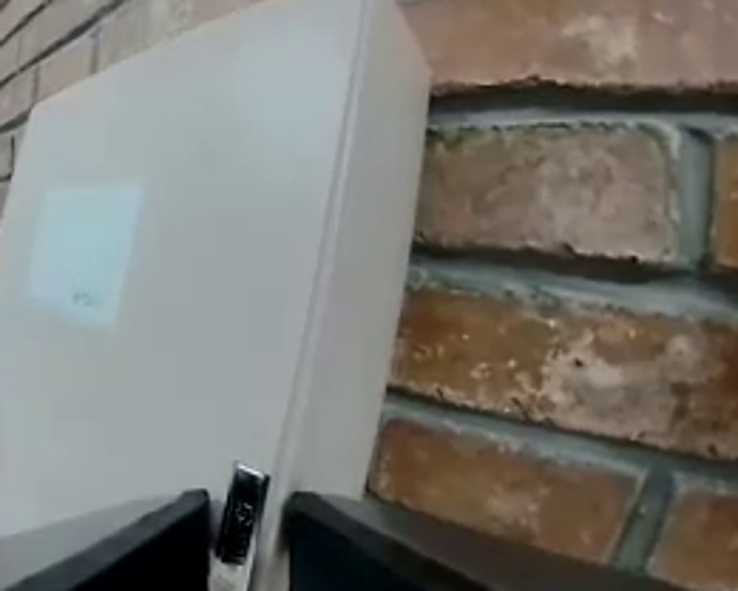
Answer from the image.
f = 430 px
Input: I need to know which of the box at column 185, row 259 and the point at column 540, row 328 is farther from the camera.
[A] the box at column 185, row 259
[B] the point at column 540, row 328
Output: B
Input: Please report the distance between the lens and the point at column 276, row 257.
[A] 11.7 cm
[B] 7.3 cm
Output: A
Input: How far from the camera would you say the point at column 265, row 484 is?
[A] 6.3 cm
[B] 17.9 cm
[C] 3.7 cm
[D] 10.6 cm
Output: D
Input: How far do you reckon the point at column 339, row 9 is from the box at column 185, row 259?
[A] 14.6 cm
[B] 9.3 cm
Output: B
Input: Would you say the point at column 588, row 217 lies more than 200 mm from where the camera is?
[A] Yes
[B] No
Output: B
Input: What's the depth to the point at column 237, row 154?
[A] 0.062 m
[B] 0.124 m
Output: B
